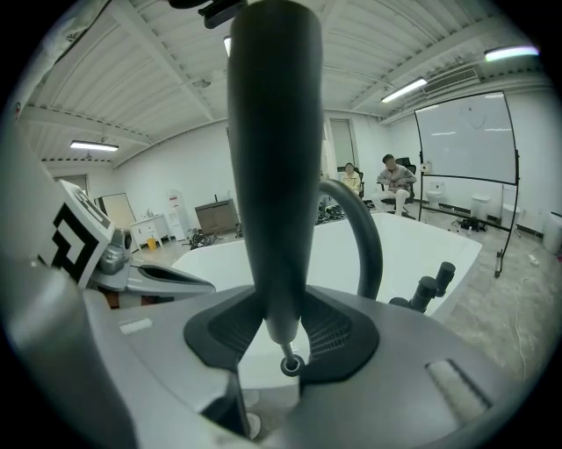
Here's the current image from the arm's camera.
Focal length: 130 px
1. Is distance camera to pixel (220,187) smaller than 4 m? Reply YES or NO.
YES.
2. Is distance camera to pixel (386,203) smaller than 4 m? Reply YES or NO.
YES.
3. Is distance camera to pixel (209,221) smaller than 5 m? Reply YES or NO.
YES.
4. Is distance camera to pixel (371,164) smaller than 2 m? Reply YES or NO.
NO.
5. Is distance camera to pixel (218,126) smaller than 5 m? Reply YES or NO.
YES.
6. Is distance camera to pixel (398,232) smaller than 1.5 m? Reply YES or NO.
YES.
